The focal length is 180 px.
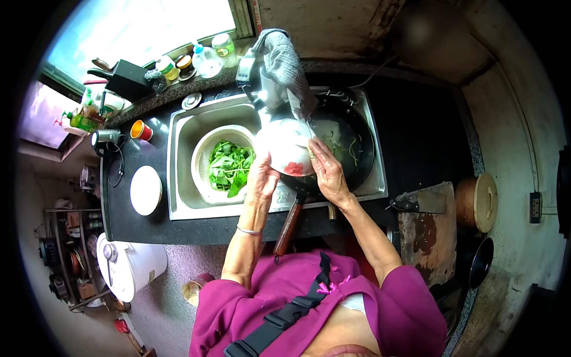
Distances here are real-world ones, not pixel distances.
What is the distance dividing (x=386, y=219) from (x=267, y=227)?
1.303 ft

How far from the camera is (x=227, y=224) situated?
1.782ft

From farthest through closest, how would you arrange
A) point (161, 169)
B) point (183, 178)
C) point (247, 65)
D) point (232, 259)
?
point (183, 178), point (161, 169), point (247, 65), point (232, 259)

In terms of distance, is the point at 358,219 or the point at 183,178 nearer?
the point at 358,219

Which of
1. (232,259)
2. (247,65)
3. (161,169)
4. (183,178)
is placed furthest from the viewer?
(183,178)

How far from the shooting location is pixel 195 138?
2.086 feet

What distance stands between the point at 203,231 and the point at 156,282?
4.979 ft

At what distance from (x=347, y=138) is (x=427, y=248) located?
513 millimetres

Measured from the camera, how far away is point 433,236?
1.683ft

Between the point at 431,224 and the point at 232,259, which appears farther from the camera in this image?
the point at 431,224

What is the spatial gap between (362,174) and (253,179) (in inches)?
14.62

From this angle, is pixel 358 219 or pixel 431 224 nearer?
pixel 358 219

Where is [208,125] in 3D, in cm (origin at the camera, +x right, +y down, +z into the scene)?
(-33.8, -25.8, 63.0)

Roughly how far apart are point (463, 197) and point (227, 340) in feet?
2.66

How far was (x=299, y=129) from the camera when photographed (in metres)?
0.41

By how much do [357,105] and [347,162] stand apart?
0.703 feet

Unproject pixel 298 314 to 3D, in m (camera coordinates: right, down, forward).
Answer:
(0.006, 0.169, 0.207)

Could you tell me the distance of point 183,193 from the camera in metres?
0.60

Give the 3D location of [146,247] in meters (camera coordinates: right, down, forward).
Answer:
(-1.237, 0.479, 1.097)

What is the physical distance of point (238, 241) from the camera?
36.0 cm

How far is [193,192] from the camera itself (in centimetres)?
67.2

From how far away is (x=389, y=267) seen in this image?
1.097ft

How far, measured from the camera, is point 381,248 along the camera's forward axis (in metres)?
0.35
